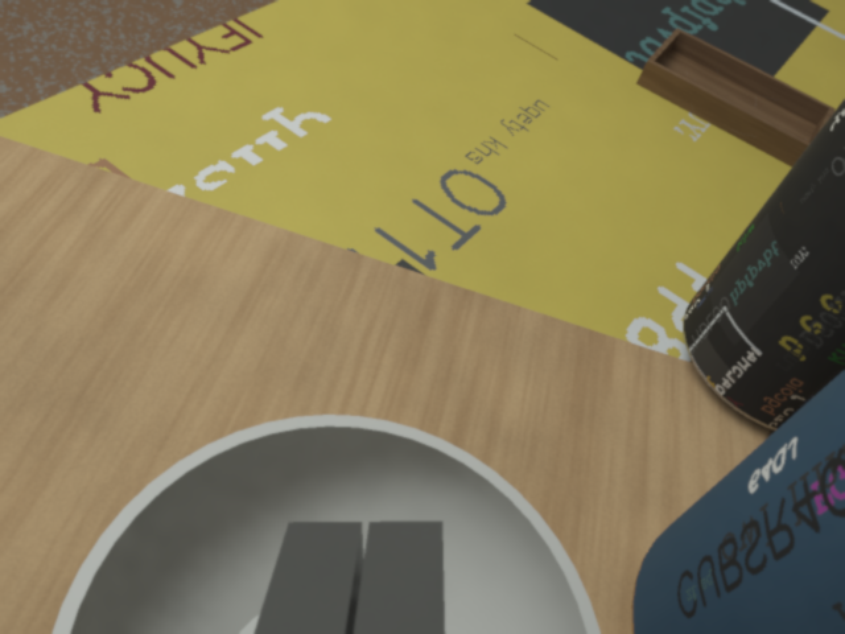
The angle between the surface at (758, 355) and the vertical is 0°.
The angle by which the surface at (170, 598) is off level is 51°.
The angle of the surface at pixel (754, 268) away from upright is 0°.
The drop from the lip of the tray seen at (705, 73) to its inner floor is 0.3 in.
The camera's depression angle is 49°.
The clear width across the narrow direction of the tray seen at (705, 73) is 1.3 in.
